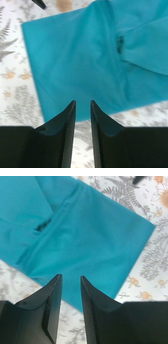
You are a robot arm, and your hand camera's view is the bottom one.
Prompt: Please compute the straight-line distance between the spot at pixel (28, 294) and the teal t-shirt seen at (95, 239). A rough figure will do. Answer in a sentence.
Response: They're about 6 inches apart.

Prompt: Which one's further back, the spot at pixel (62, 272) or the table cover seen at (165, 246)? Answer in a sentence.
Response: I think the table cover seen at (165, 246).

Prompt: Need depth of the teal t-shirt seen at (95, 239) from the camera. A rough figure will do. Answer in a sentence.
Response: It's roughly 11 inches from the lens.

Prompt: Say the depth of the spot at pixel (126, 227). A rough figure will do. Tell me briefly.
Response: Roughly 11 inches from the viewpoint.

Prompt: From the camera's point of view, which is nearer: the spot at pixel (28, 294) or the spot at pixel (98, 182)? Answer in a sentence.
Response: That would be the spot at pixel (28, 294).

